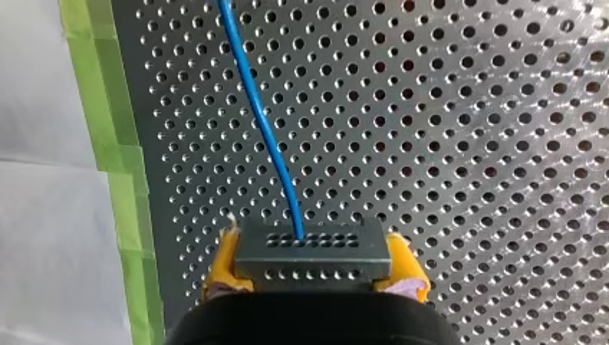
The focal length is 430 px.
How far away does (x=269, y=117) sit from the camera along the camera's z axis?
0.351 metres

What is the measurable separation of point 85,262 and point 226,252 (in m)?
0.402

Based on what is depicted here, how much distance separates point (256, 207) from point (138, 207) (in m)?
0.120

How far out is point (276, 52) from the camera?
1.090 feet

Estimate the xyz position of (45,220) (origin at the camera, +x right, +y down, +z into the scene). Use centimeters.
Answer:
(-27.4, 3.8, 45.6)

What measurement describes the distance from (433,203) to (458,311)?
0.101 m

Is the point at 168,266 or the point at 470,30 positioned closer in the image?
the point at 470,30

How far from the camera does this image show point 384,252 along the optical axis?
0.114 metres

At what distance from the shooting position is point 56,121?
0.403 metres

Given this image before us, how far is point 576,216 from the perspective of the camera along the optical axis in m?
0.319

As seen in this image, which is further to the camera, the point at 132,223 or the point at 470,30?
the point at 132,223

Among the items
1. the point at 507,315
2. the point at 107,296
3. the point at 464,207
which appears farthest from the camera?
the point at 107,296

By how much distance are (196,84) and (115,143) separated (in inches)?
4.01

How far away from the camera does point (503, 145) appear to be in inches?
12.41

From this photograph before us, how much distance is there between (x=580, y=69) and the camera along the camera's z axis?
28.8cm

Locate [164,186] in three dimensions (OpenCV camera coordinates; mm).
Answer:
(-130, 1, 398)

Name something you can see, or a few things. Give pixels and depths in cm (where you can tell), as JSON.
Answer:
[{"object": "connector", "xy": [312, 252], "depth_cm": 11.5}, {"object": "blue cable", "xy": [262, 122]}]

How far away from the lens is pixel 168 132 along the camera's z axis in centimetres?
37.8
